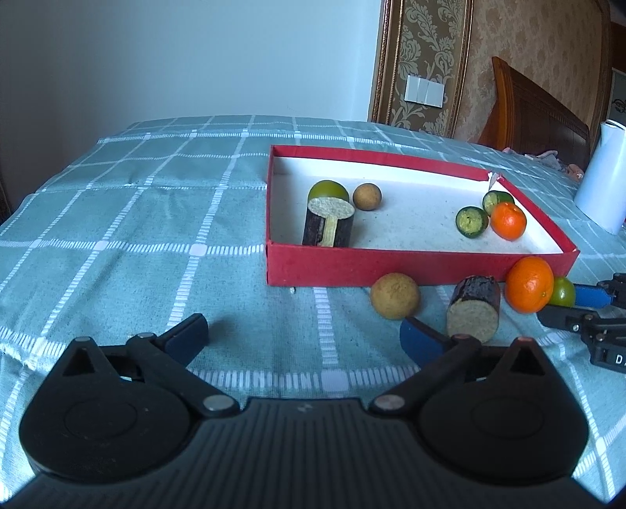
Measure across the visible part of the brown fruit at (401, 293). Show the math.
True size ≈ 2.9 cm
Edge pixels: (372, 306), (418, 286)
Size in pixels = sqrt((418 - 372)^2 + (306 - 286)^2) = 50 px
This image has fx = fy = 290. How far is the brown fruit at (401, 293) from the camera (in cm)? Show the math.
Distance from the camera = focal length * true size / size in pixels = 290 * 2.9 / 50 = 16.8 cm
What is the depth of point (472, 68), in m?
0.859
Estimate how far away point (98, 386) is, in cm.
5.4
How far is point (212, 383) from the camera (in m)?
0.126
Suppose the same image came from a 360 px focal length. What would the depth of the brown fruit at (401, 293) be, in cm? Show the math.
Distance from the camera = focal length * true size / size in pixels = 360 * 2.9 / 50 = 20.9 cm
